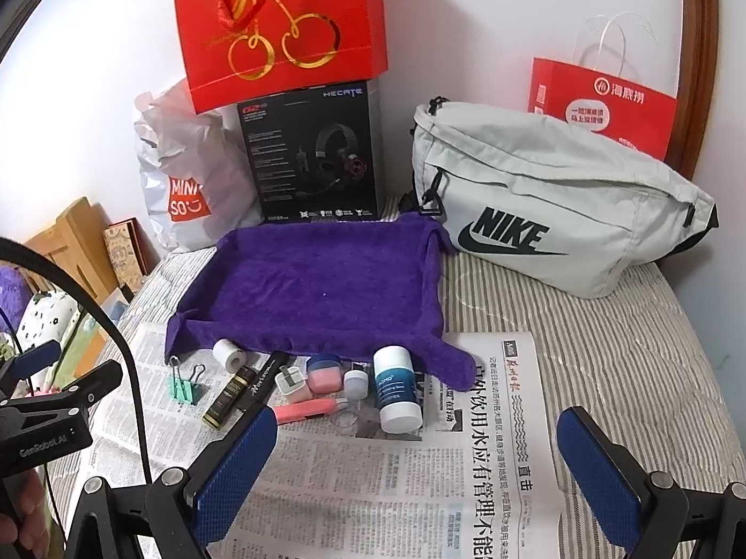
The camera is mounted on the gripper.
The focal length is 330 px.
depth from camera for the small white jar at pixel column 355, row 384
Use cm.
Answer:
I'd say 29.7cm.
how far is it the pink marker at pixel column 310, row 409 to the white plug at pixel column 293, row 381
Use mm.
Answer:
Somewhere around 31mm.
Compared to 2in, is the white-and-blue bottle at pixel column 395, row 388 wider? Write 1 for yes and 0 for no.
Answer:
0
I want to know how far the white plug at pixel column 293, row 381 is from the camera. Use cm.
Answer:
Depth: 28.7cm.
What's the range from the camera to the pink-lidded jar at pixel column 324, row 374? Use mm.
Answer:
Roughly 303mm from the viewpoint.
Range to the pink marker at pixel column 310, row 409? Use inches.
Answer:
11.2in or so.
